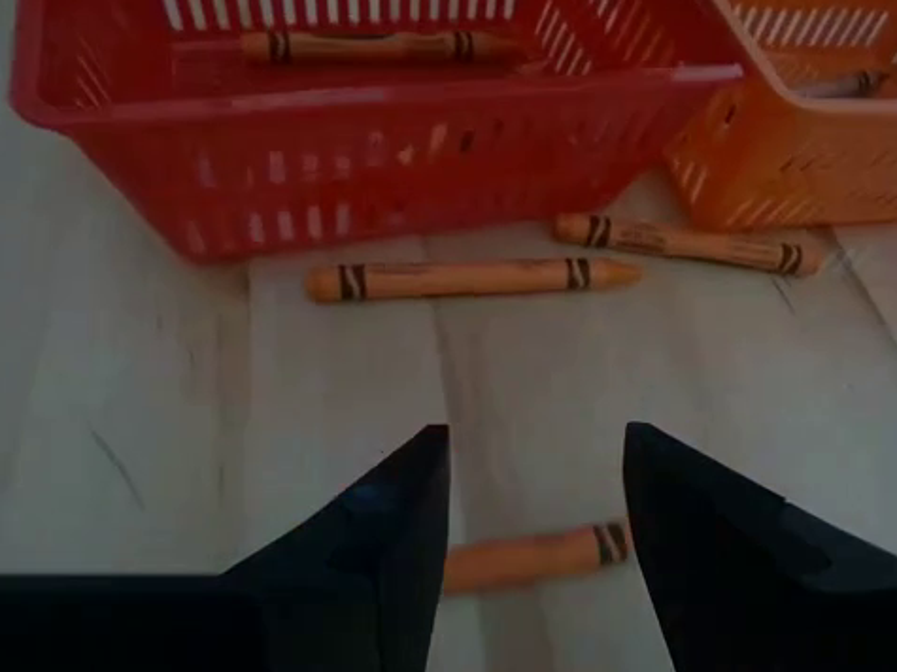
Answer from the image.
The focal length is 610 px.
**Hooking the orange crayon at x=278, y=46 and towing it rightward across the picture would take it which way, toward the centre or away from the centre?**
Toward the centre

**If this photo were printed across a two-page spread, which page would the orange crayon be on, right or left?**
Left

**A vertical line starts at the photo's centre and slides sideways. To reach a side edge without ever crossing the red basket at x=270, y=159, which way should it slide, left or right?**
Right

